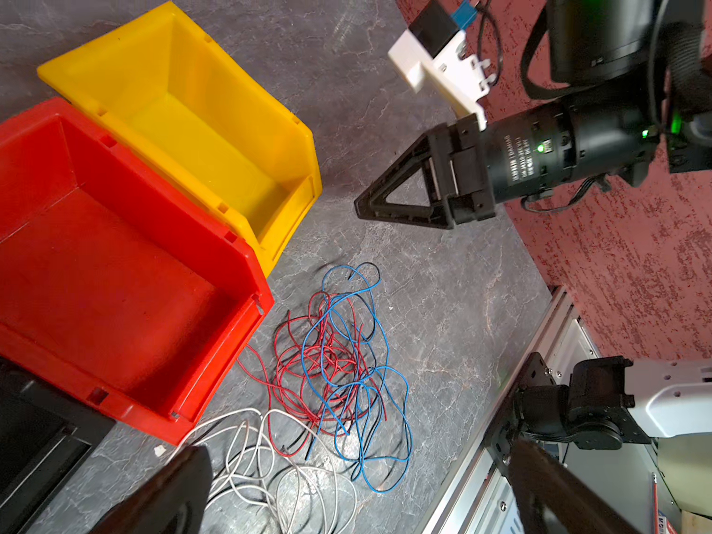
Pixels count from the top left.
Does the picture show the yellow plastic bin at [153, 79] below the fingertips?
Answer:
no
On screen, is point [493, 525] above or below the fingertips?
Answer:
below
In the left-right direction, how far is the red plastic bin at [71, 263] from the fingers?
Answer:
left 0.210m
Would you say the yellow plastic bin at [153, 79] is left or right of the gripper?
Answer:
left
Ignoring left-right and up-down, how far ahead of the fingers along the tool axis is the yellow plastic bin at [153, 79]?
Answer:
about 0.253m
